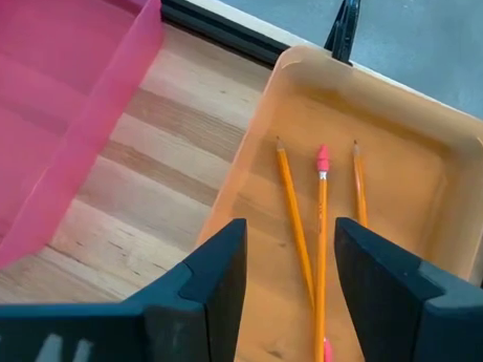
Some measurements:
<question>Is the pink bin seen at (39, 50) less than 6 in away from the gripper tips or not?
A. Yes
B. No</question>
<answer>B</answer>
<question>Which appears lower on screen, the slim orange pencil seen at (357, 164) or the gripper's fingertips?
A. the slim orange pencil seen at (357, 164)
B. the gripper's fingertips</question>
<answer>B</answer>
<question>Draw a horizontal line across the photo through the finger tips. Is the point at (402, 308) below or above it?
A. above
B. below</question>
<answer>B</answer>
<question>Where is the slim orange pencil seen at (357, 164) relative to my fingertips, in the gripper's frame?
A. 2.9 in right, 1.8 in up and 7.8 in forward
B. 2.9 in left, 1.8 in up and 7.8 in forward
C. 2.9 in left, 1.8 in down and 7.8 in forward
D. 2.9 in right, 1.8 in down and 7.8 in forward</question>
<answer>D</answer>
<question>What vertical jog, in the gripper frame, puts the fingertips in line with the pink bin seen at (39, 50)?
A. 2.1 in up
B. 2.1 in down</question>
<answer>A</answer>
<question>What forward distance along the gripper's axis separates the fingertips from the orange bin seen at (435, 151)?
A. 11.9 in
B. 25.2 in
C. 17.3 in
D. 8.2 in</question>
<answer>D</answer>
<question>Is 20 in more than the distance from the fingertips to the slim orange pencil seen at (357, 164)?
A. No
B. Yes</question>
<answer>B</answer>
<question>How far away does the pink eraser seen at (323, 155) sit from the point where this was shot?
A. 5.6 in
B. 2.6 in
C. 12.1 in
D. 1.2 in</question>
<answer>C</answer>
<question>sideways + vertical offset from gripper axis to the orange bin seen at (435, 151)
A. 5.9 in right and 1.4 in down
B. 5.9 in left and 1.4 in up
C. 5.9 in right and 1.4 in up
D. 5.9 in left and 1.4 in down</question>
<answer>A</answer>
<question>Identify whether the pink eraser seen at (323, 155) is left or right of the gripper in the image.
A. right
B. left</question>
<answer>A</answer>
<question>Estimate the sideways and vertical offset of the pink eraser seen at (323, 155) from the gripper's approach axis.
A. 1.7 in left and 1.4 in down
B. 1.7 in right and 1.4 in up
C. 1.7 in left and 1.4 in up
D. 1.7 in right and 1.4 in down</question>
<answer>D</answer>
